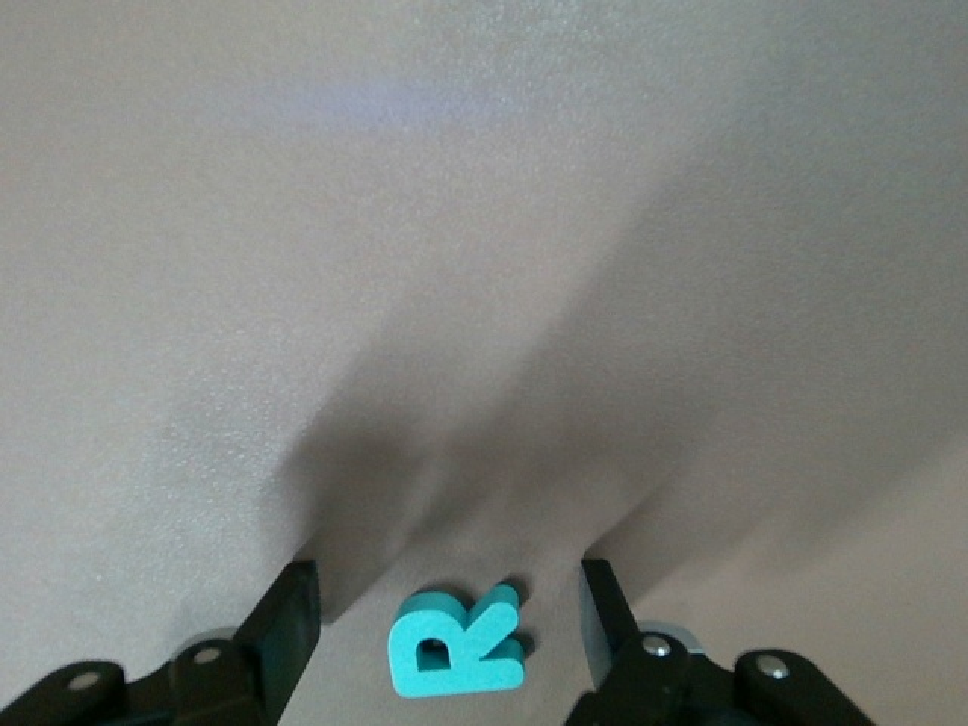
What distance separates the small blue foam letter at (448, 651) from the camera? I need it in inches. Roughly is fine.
6

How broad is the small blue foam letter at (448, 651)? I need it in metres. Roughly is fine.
0.03

